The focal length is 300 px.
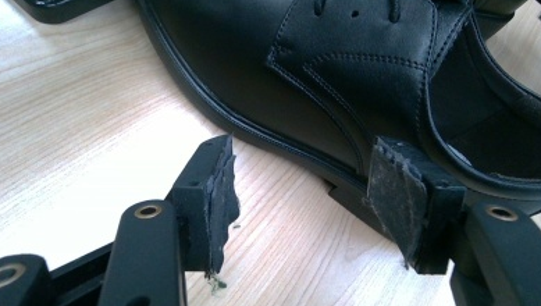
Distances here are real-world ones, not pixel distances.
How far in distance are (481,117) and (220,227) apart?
170 mm

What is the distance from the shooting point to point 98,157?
0.160m

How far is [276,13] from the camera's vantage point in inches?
5.83

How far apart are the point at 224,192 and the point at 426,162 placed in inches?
2.33

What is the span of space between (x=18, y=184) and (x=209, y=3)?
132mm

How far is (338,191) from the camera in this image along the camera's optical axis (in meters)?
0.185

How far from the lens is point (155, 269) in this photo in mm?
54

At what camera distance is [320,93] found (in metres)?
0.144

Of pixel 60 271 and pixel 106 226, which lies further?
pixel 106 226

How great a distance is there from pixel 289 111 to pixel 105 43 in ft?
0.415

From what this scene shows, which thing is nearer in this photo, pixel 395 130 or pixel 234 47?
pixel 395 130

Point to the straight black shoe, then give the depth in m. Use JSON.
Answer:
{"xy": [340, 77], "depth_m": 0.137}

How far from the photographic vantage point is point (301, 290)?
0.541ft

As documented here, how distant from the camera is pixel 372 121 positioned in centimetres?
13.7

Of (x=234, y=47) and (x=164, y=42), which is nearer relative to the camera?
(x=234, y=47)

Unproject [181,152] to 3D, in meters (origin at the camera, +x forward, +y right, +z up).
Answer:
(0.175, -0.052, 0.000)

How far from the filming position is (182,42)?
0.582 feet

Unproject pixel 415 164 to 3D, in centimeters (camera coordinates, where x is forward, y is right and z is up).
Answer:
(8.3, 4.0, -0.3)
